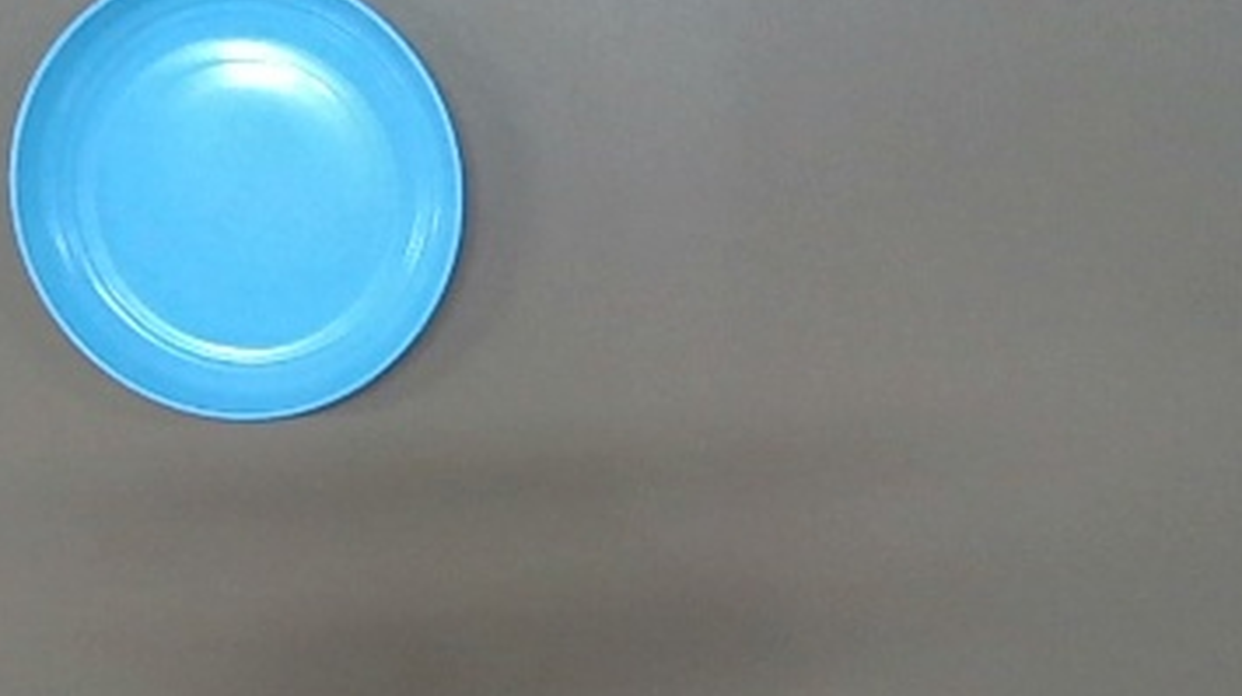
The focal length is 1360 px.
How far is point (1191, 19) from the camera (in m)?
0.583
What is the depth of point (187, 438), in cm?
64.0
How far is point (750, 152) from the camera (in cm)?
60.1
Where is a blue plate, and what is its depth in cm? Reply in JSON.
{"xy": [232, 148], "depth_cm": 60.0}
